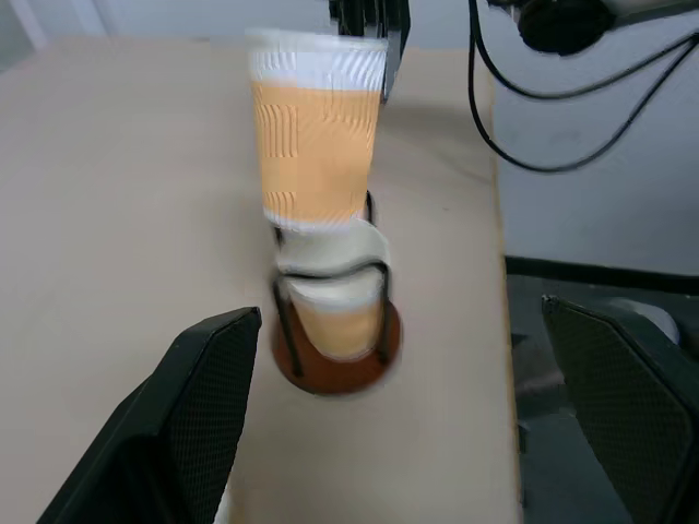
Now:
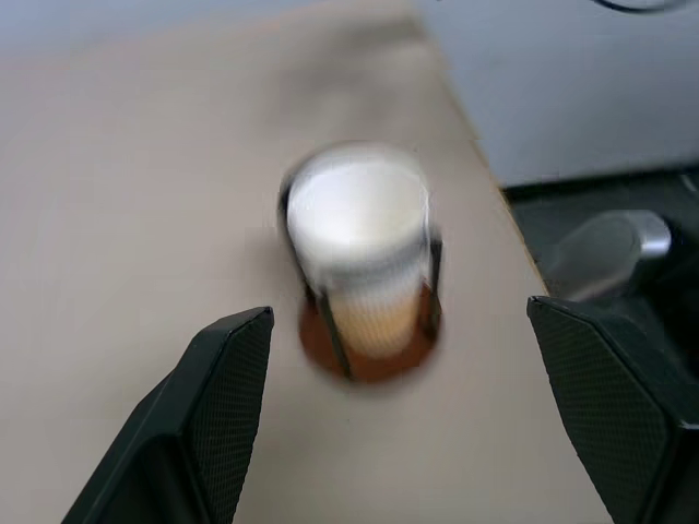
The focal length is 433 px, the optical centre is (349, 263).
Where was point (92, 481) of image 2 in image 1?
on the gripper
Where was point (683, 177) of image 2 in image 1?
out of view
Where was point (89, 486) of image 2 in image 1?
on the gripper
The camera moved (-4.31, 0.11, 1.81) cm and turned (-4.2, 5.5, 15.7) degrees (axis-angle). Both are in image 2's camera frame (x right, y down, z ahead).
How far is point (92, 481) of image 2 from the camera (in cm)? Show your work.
In image 1: it moves with the camera, so can't triangulate
Depth by eye ≈ 5.5 cm
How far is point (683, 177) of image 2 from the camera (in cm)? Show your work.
In image 1: out of view, so can't triangulate
Depth by eye ≈ 111.5 cm
